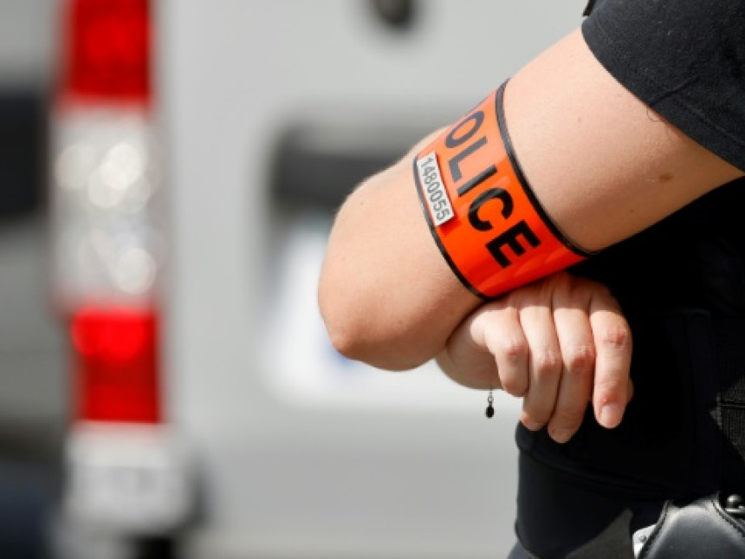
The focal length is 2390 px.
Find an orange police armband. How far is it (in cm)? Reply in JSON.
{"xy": [487, 206], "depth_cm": 115.1}
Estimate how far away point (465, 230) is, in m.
1.16
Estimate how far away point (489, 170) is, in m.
1.15
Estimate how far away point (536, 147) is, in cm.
113.6
